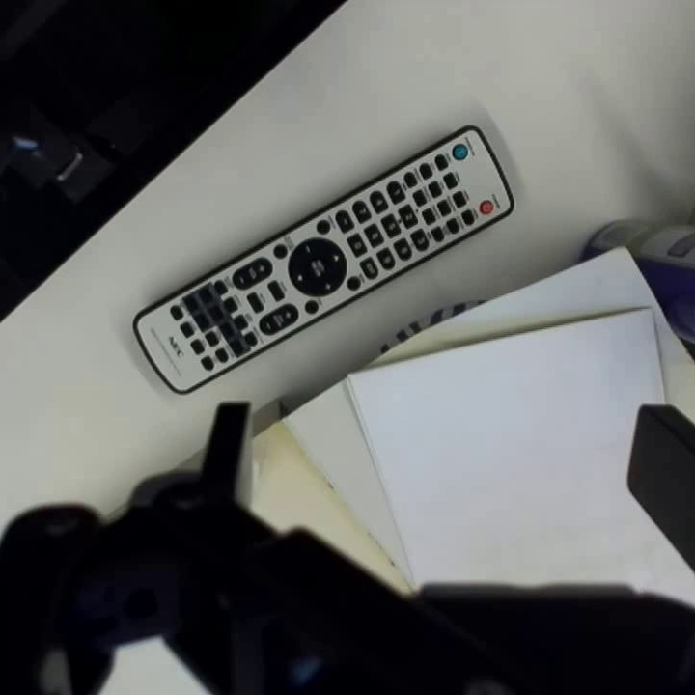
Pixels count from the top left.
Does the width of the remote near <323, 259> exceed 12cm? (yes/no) no
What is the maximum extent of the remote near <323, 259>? I'd say 21cm.
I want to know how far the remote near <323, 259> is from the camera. It's roughly 38cm from the lens.
